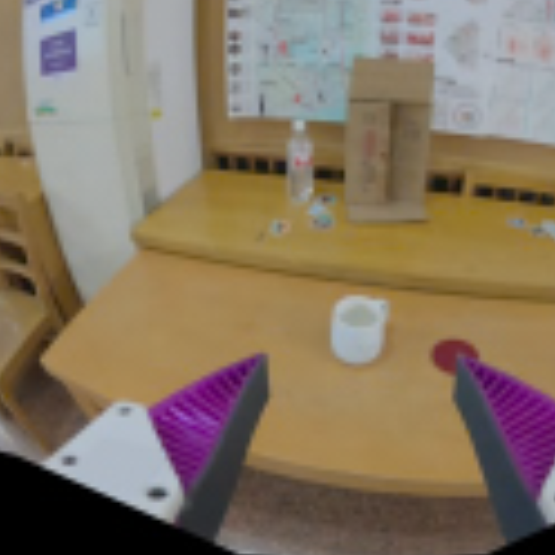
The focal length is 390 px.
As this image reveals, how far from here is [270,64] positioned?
1.10 meters

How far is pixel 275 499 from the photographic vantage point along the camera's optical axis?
46.41 inches

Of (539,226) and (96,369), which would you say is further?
(539,226)

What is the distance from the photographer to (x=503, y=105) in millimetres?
919

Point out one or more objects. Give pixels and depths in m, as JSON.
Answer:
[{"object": "brown cardboard box", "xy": [391, 145], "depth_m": 0.976}, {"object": "white cup", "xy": [360, 328], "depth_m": 0.615}, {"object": "tall white air conditioner", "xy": [96, 20], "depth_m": 0.774}]

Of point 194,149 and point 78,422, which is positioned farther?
point 78,422

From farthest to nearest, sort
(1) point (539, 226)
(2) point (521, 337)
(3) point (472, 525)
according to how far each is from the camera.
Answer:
1. (3) point (472, 525)
2. (1) point (539, 226)
3. (2) point (521, 337)

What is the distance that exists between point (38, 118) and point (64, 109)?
183 mm

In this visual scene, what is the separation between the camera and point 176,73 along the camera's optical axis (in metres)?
1.06

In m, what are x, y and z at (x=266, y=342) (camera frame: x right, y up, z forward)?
(-0.025, -0.124, 0.747)

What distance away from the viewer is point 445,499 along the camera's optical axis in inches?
42.56

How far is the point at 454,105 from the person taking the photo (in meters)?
0.97

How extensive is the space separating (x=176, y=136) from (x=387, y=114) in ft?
2.17

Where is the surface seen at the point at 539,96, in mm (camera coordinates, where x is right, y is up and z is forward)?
(748, 515, 861)

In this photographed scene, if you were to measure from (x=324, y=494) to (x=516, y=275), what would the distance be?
94.1 cm

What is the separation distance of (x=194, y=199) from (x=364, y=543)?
120.0 cm

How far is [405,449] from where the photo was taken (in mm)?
531

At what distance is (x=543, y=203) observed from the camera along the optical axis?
1.04m
